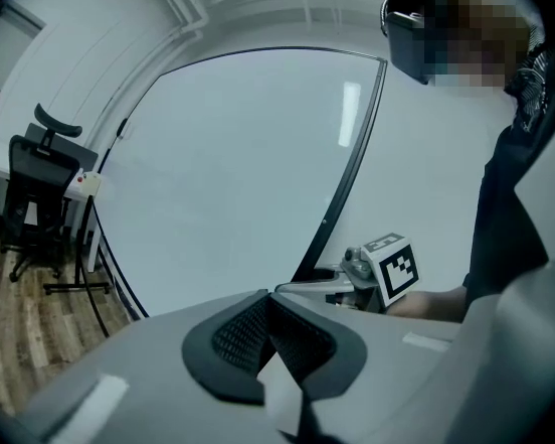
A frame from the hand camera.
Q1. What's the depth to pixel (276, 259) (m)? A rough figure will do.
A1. 0.25

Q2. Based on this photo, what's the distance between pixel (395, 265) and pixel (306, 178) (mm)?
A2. 193

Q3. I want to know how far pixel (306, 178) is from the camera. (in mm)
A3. 266

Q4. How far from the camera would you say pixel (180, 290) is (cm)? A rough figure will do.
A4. 29

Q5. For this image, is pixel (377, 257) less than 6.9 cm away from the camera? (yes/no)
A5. no

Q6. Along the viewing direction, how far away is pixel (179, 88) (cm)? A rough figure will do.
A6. 44

